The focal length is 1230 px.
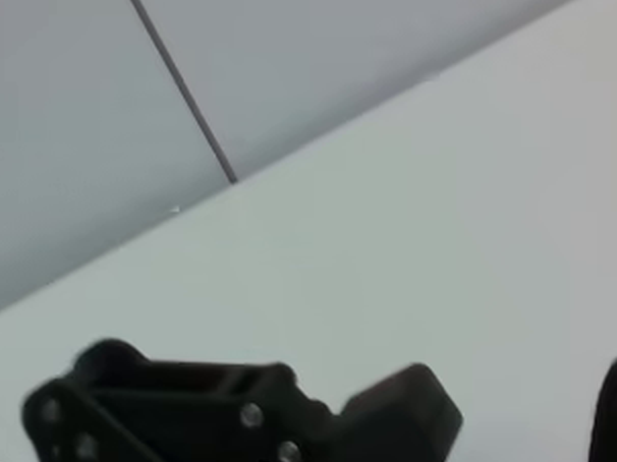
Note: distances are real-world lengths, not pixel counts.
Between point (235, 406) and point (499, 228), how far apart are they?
0.357 meters

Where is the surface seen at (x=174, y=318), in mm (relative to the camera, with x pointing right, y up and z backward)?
(-66, -43, -602)

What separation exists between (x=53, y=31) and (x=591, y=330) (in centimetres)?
31.1

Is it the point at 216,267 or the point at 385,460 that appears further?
the point at 216,267

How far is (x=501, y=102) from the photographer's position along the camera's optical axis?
2.058ft

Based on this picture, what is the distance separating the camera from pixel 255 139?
68.6 centimetres

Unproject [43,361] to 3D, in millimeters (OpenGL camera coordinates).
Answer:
(-135, -67, -620)

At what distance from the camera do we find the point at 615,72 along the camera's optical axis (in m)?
0.607

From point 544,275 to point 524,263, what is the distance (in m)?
0.014

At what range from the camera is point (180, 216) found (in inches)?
26.49

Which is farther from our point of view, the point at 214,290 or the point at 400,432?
the point at 214,290

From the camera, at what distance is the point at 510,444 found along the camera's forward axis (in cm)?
45.7

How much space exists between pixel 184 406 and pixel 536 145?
1.319 ft

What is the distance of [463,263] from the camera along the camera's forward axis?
1.790ft

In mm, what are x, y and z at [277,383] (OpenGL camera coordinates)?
(-5, -27, -216)

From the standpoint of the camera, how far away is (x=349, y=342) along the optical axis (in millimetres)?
536

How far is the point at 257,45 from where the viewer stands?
2.159ft

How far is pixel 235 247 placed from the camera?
628mm

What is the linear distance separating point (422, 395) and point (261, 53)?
0.471 metres

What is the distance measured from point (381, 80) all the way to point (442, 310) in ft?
0.642
